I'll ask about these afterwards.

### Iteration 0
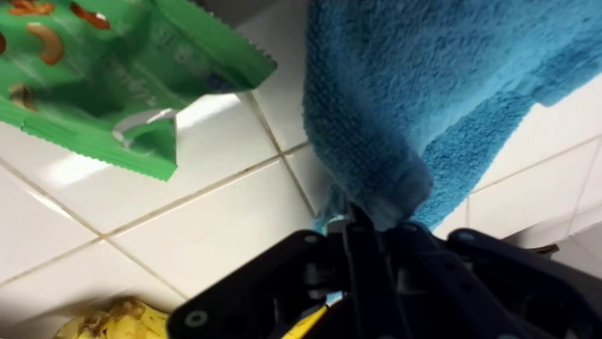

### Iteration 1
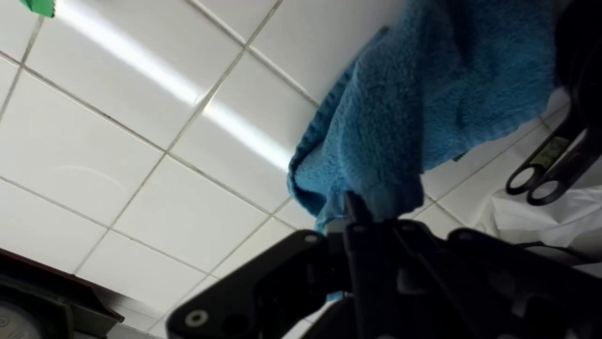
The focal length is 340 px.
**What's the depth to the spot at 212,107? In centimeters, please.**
26.7cm

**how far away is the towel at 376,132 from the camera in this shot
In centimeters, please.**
15.0cm

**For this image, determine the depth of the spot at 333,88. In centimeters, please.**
25.4cm

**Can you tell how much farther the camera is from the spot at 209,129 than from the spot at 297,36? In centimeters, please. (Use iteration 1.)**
3.8cm

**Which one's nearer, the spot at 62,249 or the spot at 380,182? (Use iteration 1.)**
The spot at 380,182

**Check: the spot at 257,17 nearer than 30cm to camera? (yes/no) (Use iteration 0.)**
Yes

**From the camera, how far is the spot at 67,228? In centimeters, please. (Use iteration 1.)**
33.4cm

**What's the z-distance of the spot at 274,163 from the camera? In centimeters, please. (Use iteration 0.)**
19.5cm

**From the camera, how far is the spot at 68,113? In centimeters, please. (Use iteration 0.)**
12.1cm

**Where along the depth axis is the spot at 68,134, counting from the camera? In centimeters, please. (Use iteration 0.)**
12.7cm

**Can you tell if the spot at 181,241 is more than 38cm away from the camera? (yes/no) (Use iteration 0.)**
No

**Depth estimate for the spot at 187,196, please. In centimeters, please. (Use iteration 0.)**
19.3cm

